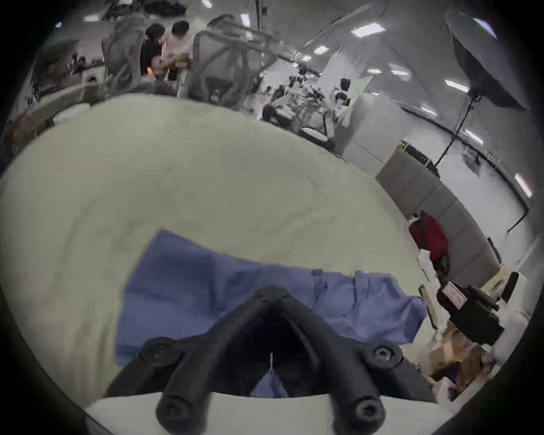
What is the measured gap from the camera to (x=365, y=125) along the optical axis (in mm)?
2385

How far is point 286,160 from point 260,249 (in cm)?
37.4

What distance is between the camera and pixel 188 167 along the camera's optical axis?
0.937 feet

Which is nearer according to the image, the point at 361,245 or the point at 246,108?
the point at 361,245

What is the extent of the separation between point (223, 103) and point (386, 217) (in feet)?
3.81

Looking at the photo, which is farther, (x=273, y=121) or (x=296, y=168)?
(x=273, y=121)

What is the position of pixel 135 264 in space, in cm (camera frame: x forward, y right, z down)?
(13.2, -15.2, 5.1)

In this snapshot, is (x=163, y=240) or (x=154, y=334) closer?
(x=154, y=334)

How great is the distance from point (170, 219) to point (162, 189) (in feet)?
0.23

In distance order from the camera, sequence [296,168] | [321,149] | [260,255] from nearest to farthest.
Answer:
[260,255]
[296,168]
[321,149]

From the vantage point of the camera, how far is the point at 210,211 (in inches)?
9.25

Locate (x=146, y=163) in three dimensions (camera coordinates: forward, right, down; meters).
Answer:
(0.242, -0.245, -0.107)

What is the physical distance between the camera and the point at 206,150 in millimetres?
359

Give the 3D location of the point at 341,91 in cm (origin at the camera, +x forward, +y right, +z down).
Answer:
(200.9, 116.7, -213.2)

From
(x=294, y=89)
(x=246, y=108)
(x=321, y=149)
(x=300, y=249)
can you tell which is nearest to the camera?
(x=300, y=249)

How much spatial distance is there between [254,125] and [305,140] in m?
0.35

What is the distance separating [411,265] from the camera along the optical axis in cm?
42.9

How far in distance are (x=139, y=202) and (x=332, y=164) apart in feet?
2.61

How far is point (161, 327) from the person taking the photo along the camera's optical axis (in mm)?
99

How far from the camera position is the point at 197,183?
0.26m

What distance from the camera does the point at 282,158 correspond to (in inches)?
19.87

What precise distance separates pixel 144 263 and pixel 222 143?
1.288ft

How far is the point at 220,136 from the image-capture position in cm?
44.8
